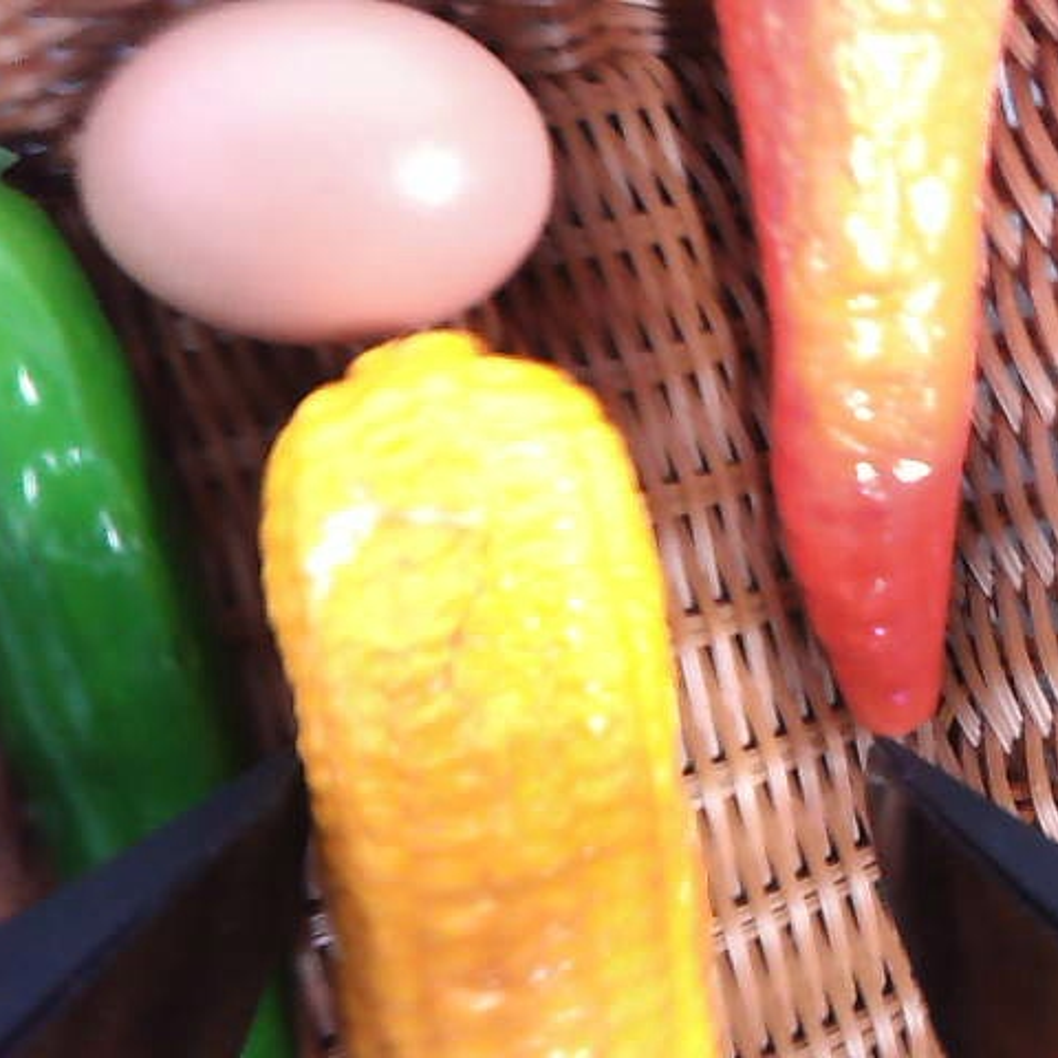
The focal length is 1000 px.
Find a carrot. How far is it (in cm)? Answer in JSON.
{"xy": [862, 331], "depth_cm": 12.9}
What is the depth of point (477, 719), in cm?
10.9
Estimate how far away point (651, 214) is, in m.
0.164
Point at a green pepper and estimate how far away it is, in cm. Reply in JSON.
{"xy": [25, 488], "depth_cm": 12.3}
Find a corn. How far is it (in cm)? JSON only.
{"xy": [477, 730], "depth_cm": 10.8}
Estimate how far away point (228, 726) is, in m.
0.134
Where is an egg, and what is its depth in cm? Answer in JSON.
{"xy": [314, 166], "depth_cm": 12.4}
